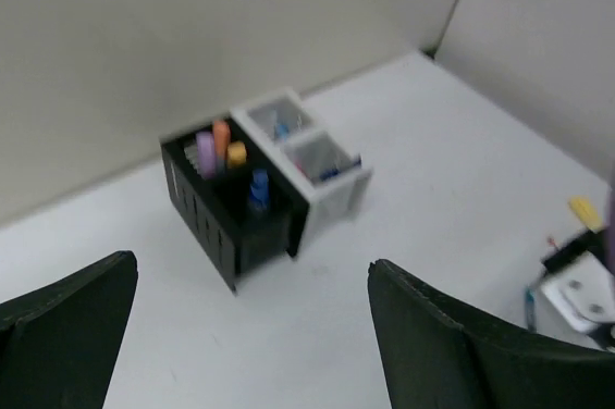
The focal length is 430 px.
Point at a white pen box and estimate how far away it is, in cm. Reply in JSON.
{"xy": [330, 176], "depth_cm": 57.8}
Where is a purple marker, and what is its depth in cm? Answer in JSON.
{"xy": [205, 138], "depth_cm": 57.0}
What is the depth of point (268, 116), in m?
0.646
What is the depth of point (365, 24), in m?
0.788
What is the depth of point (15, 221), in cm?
62.0
